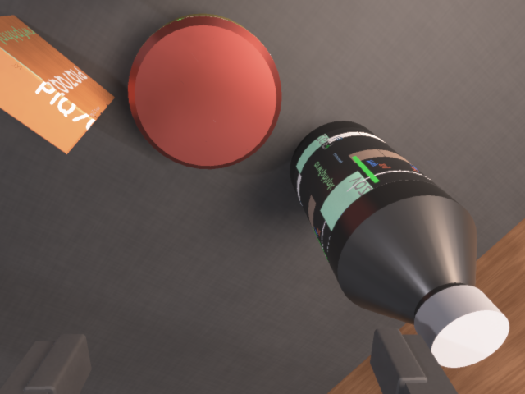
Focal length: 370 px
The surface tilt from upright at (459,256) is 35 deg.
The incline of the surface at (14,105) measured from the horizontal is 0 deg.
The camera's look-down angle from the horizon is 60 deg.
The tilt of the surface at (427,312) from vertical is 0 deg.
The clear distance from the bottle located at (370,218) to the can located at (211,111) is 31mm.
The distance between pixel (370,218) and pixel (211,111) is 105mm.
